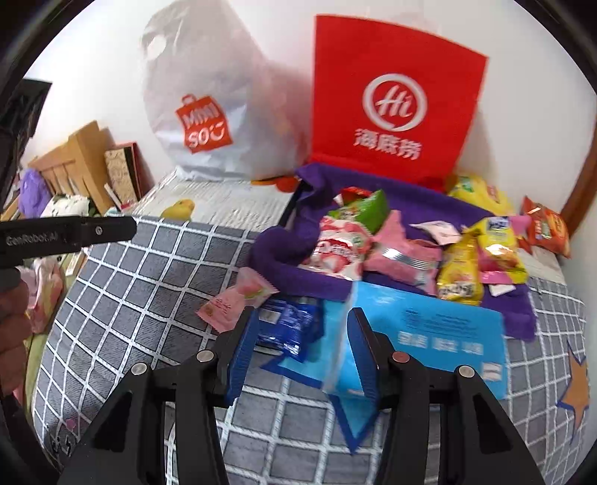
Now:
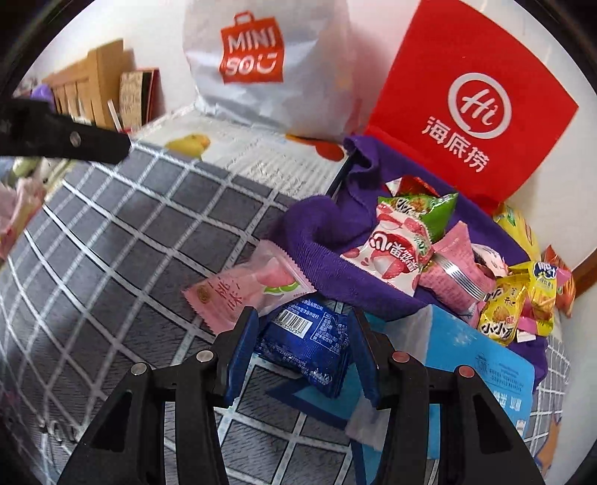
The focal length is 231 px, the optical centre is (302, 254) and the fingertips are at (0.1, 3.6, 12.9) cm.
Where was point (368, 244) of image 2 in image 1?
[316, 251]
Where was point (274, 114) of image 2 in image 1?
[237, 168]
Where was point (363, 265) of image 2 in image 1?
[315, 267]
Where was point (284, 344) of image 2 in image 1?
[263, 331]
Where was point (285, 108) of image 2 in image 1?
[243, 161]
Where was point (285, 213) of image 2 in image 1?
[253, 245]
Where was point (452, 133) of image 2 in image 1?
[380, 136]
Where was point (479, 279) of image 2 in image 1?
[415, 252]
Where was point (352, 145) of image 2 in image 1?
[299, 176]
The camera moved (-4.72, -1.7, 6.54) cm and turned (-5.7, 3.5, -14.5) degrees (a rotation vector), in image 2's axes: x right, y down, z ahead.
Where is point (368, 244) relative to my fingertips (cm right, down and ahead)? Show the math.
In image 1: (316, 251)
Lens distortion: small
Corrected for the turn = (316, 251) rotated by (5.7, -3.5, 14.5) degrees = (305, 230)
Disparity in x = 305 − 368 = -63 px
Pixels from centre = 305 − 302 = 3 px
Depth = (focal length × move right − pixels from centre × move ahead) / disparity = (231 × (-4.72) − 3 × 6.54) / (-63) = (-1090.32 − 19.62) / (-63) = -1109.94 / (-63) = 17.6 cm
Right of the camera ≈ 5.2 cm
Down from the camera ≈ -0.7 cm
From the fingertips = (right, down, depth) − fingertips = (5.2, -0.7, 17.6) − (0.1, 3.6, 12.9) = (5.1, -4.3, 4.7) cm
Between the fingers? no
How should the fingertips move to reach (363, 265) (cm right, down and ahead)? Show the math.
In image 1: (315, 267)
Lens distortion: small
Corrected for the turn = (315, 267) rotated by (5.7, -3.5, 14.5) degrees = (300, 245)
Disparity in x = 300 − 363 = -63 px
Pixels from centre = 300 − 302 = -2 px
Depth = (focal length × move right − pixels from centre × move ahead) / disparity = (231 × (-4.72) − (-2) × 6.54) / (-63) = (-1090.32 − (-13.08)) / (-63) = -1077.24 / (-63) = 17.1 cm
Right of the camera = (x − centre x) × depth / focal length = (363 − 302) × 17.1 / 231 = 4.5 cm
Down from the camera = (y − centre y) × depth / focal length = (265 − 254) × 17.1 / 231 = 0.8 cm
From the fingertips = (right, down, depth) − fingertips = (4.5, 0.8, 17.1) − (0.1, 3.6, 12.9) = (4.4, -2.8, 4.2) cm
Between the fingers? no
